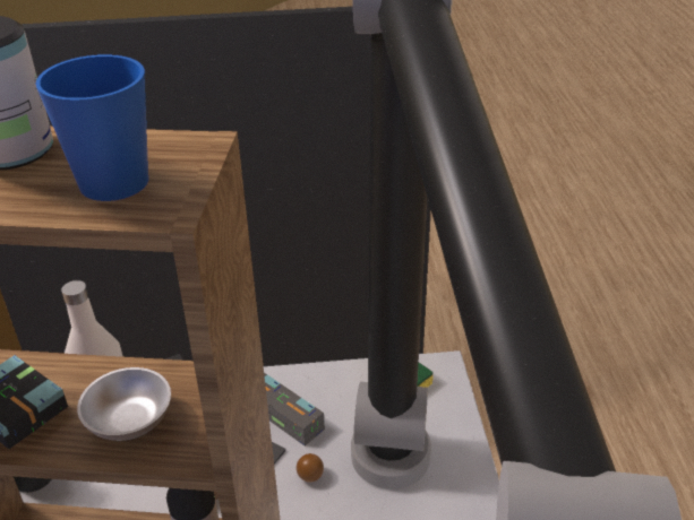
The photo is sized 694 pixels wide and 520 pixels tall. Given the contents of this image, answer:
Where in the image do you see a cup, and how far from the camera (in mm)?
[100, 122], 602 mm

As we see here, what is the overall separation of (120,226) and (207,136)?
0.149m

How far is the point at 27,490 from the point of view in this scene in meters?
1.159

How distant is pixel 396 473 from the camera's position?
113.6 centimetres

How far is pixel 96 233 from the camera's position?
622 millimetres

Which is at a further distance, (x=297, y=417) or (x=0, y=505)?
(x=297, y=417)

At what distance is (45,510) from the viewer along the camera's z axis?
3.663 ft

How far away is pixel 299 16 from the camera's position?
4.457ft

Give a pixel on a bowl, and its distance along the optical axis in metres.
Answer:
[125, 404], 0.868 metres

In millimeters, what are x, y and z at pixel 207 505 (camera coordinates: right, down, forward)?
(-165, 293, 971)

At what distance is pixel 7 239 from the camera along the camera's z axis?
24.99 inches

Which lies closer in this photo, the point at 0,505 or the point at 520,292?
the point at 520,292

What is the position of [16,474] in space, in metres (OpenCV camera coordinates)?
(-0.332, 0.215, 0.820)

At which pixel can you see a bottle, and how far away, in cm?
(193, 511), 96.0 cm

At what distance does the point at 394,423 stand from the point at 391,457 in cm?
7.3

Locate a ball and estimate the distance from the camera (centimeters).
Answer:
[309,467], 114.5 centimeters

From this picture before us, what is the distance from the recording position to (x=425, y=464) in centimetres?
115.6

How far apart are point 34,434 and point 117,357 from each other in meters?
0.128

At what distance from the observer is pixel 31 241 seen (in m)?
0.634

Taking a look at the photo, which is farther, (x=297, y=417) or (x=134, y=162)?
(x=297, y=417)

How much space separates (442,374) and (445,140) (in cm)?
73.5
